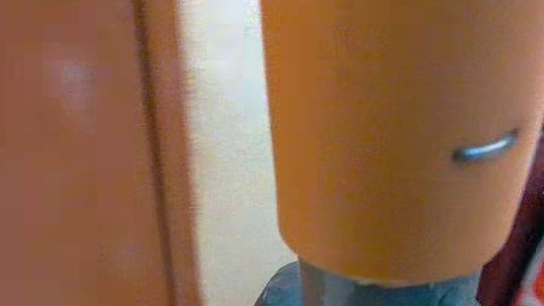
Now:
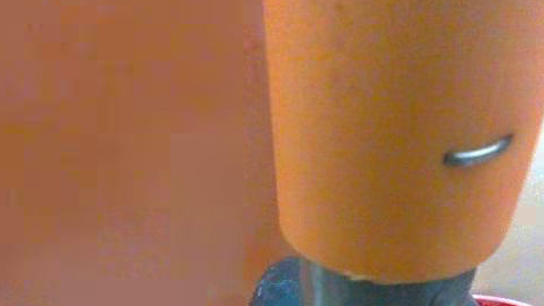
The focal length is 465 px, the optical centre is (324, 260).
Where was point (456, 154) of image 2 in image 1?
on the gripper
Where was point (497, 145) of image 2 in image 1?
on the gripper
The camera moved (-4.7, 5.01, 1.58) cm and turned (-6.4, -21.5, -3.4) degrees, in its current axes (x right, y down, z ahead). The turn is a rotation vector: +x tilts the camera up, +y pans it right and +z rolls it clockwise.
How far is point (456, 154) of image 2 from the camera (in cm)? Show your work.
In image 1: it moves with the camera, so can't triangulate
Estimated depth ~ 4.6 cm
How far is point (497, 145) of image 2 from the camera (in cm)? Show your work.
In image 1: it moves with the camera, so can't triangulate
Estimated depth ~ 4.7 cm
